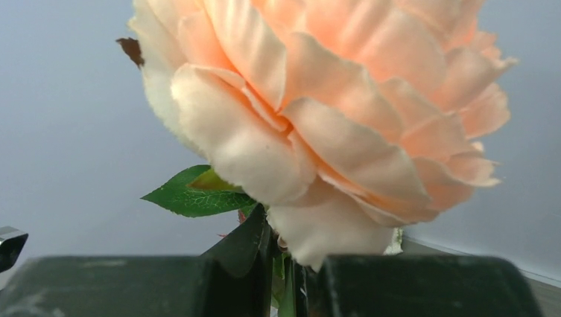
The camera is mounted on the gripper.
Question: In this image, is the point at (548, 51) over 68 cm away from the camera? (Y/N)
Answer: N

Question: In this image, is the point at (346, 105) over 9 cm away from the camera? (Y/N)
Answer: N

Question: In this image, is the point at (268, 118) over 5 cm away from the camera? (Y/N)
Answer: Y

